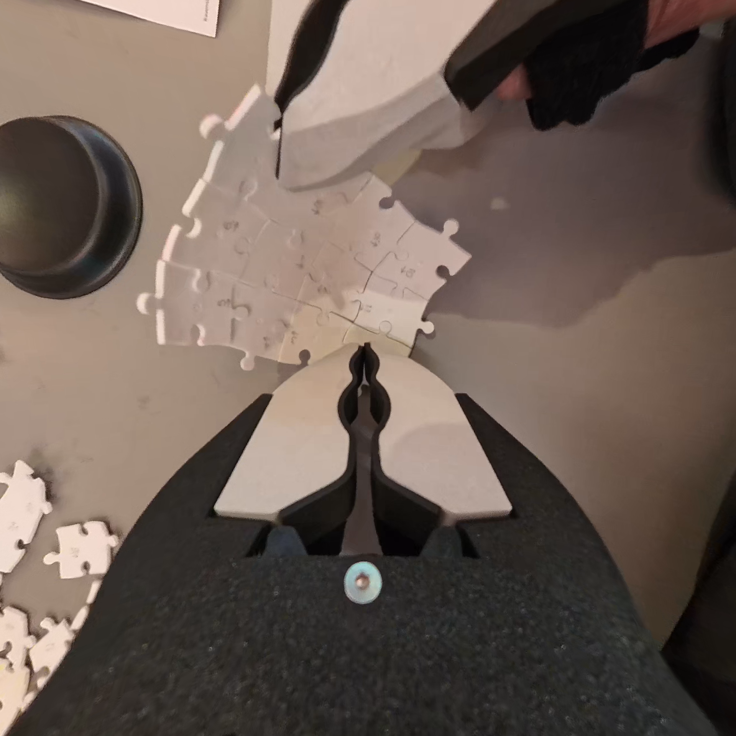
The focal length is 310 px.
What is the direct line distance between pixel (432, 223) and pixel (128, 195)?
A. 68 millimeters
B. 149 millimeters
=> B
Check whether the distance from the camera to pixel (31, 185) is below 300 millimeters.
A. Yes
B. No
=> A
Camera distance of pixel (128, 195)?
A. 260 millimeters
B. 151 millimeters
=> B
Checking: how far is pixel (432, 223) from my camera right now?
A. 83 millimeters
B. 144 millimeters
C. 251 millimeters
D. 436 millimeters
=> B
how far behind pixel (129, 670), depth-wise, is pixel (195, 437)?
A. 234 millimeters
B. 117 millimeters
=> B
